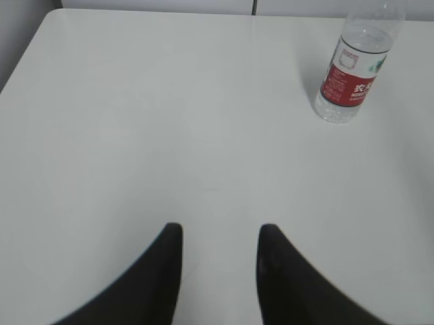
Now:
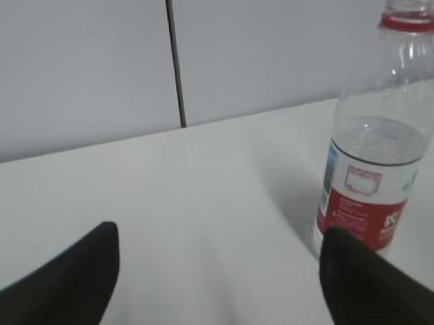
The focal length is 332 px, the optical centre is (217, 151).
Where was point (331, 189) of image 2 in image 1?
[332, 64]
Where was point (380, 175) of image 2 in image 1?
[358, 57]
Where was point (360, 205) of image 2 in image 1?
[343, 74]
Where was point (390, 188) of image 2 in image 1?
[362, 66]
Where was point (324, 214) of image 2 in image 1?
[324, 81]
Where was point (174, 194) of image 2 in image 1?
[237, 58]
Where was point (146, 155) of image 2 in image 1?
[222, 29]
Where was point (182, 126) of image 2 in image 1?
[252, 14]
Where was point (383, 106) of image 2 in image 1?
[370, 16]
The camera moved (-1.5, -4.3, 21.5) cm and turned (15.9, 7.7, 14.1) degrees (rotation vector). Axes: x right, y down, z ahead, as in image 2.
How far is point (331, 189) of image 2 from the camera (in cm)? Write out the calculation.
Match in image 1: (332, 64)
Lens distortion: small
Without the rotation = (332, 64) rotated by (-15.9, -7.7, -14.1) degrees = (269, 140)
Disparity in x = 269 − 331 = -62 px
Pixels from centre = 269 − 217 = 52 px
Depth = (focal length × move right − pixels from centre × move ahead) / disparity = (332 × (-1.5) − 52 × 21.5) / (-62) = (-498 − 1118) / (-62) = -1616 / (-62) = 26.1 cm
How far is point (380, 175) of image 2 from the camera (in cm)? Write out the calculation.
Match in image 1: (358, 57)
Lens distortion: small
Without the rotation = (358, 57) rotated by (-15.9, -7.7, -14.1) degrees = (289, 129)
Disparity in x = 289 − 380 = -91 px
Pixels from centre = 289 − 217 = 72 px
Depth = (focal length × move right − pixels from centre × move ahead) / disparity = (332 × (-1.5) − 72 × 21.5) / (-91) = (-498 − 1548) / (-91) = -2046 / (-91) = 22.5 cm
